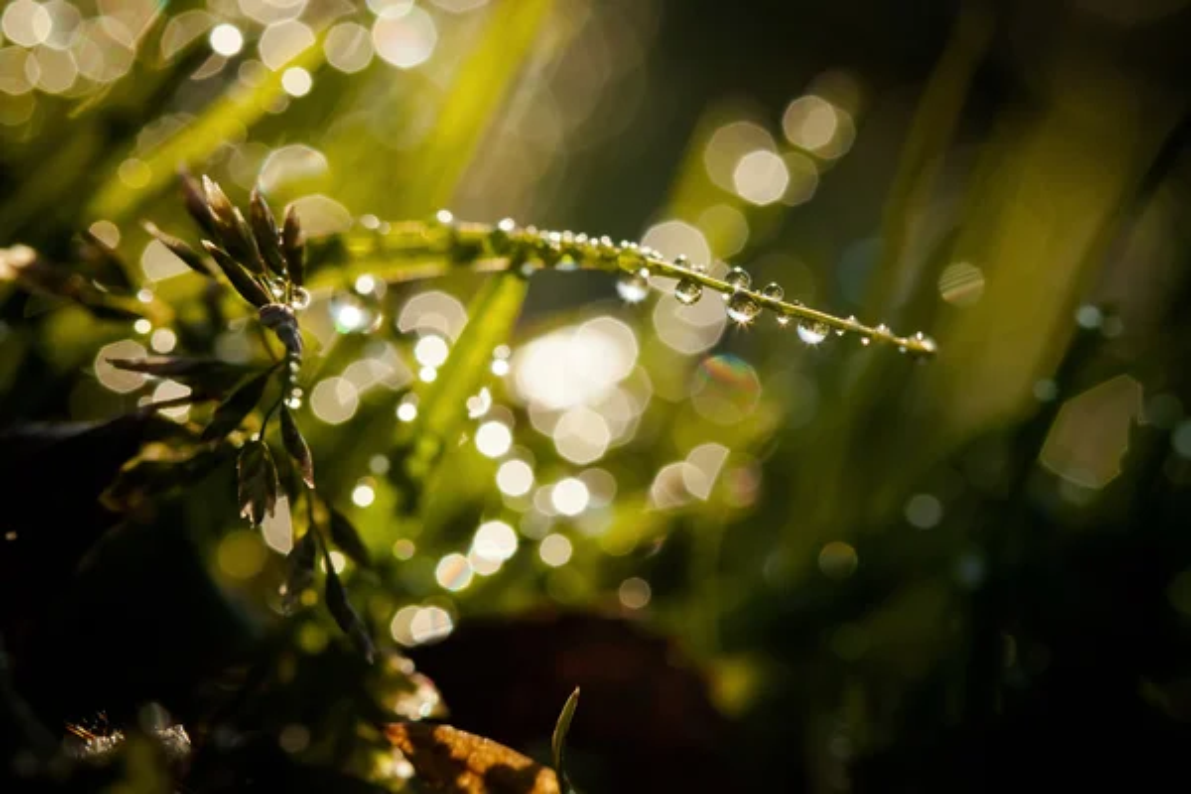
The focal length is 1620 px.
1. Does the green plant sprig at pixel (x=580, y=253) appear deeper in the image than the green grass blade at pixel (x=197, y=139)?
no
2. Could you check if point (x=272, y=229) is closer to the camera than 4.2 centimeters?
no
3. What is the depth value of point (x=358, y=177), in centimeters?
about 10.7 centimeters
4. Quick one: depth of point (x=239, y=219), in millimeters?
about 68 millimeters
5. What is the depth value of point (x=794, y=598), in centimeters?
about 9.8 centimeters
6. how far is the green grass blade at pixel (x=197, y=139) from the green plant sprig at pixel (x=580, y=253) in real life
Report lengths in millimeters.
about 32 millimeters
